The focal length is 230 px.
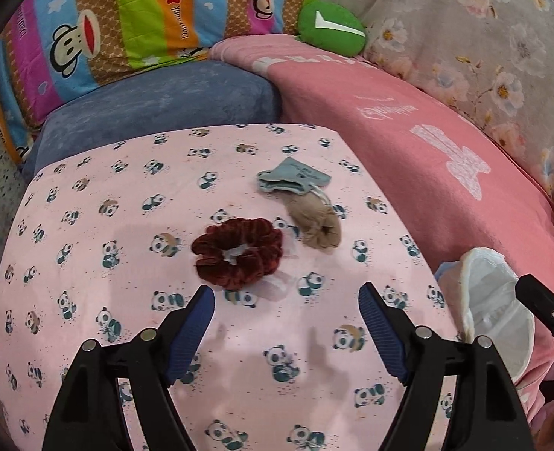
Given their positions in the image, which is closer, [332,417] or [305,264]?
[332,417]

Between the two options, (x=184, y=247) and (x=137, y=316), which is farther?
(x=184, y=247)

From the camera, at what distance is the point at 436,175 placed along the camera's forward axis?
13.61 inches

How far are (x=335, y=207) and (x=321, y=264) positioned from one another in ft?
0.296

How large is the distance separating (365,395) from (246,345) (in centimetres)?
12.6

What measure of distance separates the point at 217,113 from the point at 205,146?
25.7 centimetres

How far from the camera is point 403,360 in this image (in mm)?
62

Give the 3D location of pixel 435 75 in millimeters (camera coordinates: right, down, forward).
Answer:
(667, -646, 659)

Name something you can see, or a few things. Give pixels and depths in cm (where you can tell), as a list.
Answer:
- grey-blue cloth scrap (291, 178)
- blue cushion (162, 103): 45.8 cm
- green cushion (331, 27): 76.2 cm
- white-lined trash bin (493, 314)
- dark red scrunchie (239, 255): 21.0 cm
- pink panda-print table (94, 280): 19.3 cm

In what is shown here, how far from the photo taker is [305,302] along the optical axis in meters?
0.220

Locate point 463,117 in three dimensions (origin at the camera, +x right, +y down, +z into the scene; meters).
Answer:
(0.790, -0.464, 0.666)

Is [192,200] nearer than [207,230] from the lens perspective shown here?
No

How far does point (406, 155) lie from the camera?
376 mm

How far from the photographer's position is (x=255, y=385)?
0.166 metres

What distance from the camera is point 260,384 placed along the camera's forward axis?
16.8 cm

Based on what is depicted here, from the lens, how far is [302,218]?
259 millimetres

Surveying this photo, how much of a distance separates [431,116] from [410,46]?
1.589 ft

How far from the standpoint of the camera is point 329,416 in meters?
0.152
